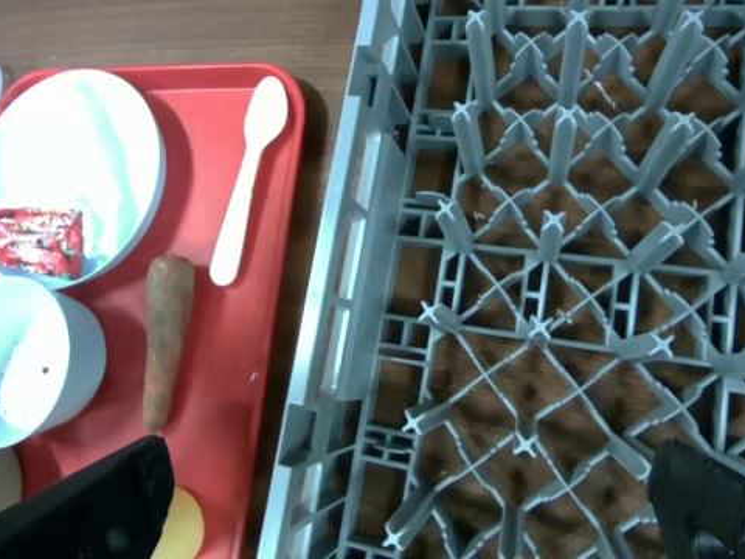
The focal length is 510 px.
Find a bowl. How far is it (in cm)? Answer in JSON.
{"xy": [20, 348], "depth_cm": 38.5}
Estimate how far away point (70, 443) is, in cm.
37.8
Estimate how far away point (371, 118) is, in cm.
28.5
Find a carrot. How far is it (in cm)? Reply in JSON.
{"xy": [173, 270], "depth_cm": 35.1}
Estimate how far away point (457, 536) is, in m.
0.300
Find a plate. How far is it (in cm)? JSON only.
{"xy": [72, 148], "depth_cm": 42.6}
